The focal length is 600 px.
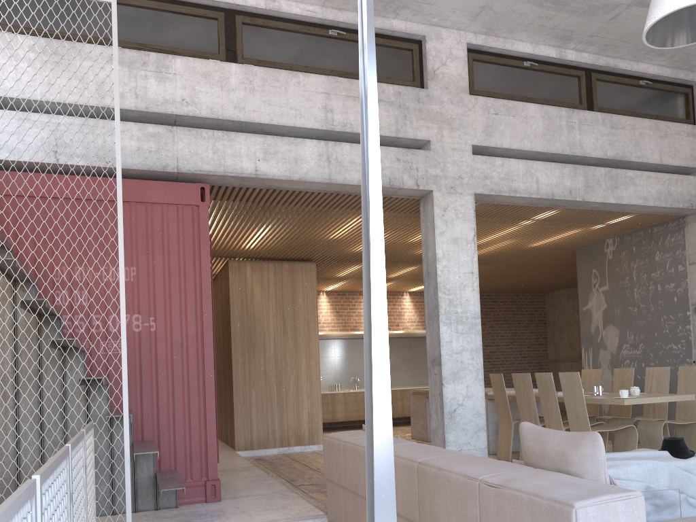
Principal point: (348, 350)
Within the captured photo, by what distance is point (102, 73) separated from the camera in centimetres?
547

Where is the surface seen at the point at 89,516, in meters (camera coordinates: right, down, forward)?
(-1.67, 1.07, 3.86)

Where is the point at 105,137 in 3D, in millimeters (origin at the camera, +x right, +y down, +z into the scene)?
(-2219, -1952, 5458)

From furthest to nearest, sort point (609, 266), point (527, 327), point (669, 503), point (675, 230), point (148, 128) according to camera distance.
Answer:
point (527, 327), point (609, 266), point (675, 230), point (148, 128), point (669, 503)

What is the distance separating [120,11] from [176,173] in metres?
1.61

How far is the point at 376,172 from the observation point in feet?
7.07

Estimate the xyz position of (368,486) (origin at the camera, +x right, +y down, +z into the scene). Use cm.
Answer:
(7, 49, 213)

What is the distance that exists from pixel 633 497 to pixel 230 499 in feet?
14.1

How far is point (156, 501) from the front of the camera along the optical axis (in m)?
5.55

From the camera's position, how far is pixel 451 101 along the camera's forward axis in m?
6.71

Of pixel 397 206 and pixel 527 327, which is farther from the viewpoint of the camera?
pixel 527 327

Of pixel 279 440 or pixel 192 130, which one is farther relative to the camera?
pixel 279 440

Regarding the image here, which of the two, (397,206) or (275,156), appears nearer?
(275,156)

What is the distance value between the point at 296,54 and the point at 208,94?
1110mm

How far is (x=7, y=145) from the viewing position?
5.18 m

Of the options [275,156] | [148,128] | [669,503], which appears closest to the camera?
[669,503]

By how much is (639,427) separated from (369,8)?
6257 millimetres

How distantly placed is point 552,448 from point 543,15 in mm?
5801

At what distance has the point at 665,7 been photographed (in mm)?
3049

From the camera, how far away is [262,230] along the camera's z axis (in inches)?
319

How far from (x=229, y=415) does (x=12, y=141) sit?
5.88 m

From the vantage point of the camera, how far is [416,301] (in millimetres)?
15239

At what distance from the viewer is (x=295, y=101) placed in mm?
6088
